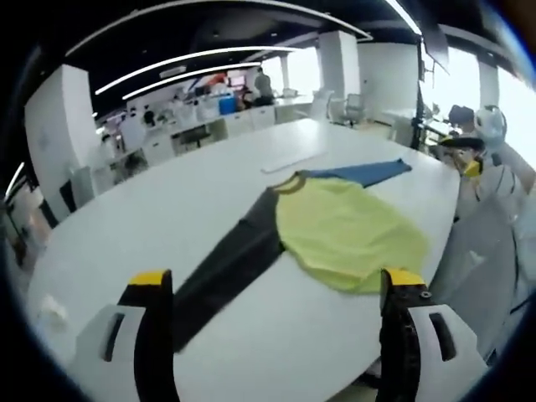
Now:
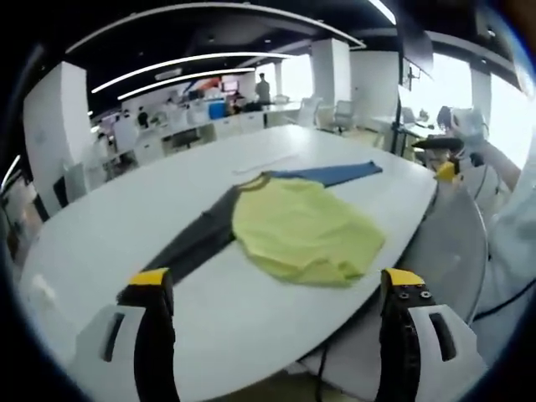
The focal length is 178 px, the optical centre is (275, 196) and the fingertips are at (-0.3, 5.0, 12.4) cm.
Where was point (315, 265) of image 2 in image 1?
[375, 274]
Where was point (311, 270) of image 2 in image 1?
[372, 280]
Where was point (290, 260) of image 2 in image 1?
[348, 270]
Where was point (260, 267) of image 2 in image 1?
[318, 280]
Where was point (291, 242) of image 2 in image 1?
[345, 250]
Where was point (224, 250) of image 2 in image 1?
[276, 262]
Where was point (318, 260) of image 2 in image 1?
[378, 268]
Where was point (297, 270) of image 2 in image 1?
[359, 280]
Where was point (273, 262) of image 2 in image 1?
[333, 274]
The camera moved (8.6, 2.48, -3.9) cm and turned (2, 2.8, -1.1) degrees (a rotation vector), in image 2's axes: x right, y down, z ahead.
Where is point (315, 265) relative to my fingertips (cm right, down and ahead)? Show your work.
Same point in image 1: (375, 274)
Lens distortion: too large to triangulate
Estimated depth: about 29.1 cm
Right of the camera: about 7.0 cm
Down from the camera: about 12.0 cm
From the fingertips = (right, down, depth) - fingertips = (7.0, 12.0, 29.1) - (-0.3, 5.0, 12.4) = (7.3, 7.0, 16.7) cm
Between the fingers? no
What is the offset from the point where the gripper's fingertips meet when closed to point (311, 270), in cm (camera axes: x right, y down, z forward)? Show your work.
Same point in image 1: (372, 280)
Lens distortion: too large to triangulate
Estimated depth: about 28.6 cm
Right of the camera: about 6.4 cm
Down from the camera: about 12.9 cm
From the fingertips = (right, down, depth) - fingertips = (6.4, 12.9, 28.6) - (-0.3, 5.0, 12.4) = (6.7, 7.9, 16.2) cm
Between the fingers? no
